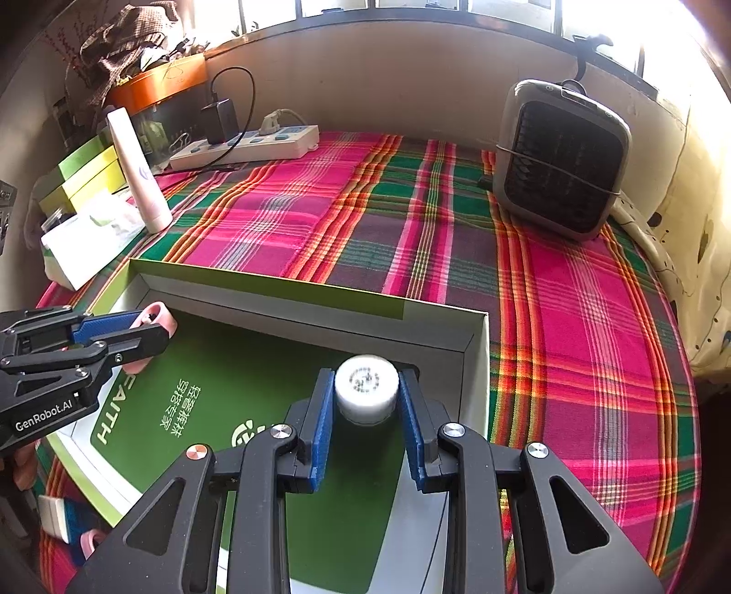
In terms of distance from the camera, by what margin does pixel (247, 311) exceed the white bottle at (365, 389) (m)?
0.049 m.
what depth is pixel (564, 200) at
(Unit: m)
0.180 m.
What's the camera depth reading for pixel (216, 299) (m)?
0.158 m.
